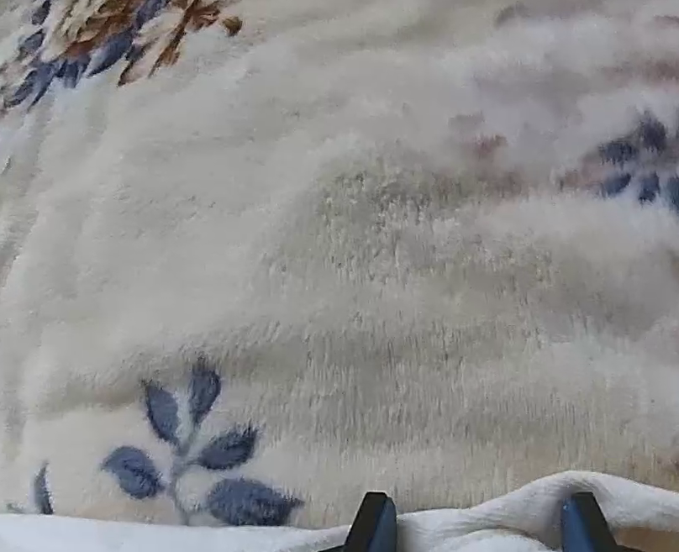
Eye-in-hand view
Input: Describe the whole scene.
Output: A plush cream blanket with blue leaves and brownish and faded reddish floral patterns fills most of the view. A plain white cloth runs along the bottom edge, where two dark gripper fingertips are visible. No separate items are resting on the blanket.
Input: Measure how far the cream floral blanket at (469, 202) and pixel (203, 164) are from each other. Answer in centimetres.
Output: 10.3 centimetres
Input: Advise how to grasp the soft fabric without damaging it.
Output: Pinch a loose fold or edge gently and lift slowly so the pile doesn't snag or get pulled.
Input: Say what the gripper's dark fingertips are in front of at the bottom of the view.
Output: A plain white cloth
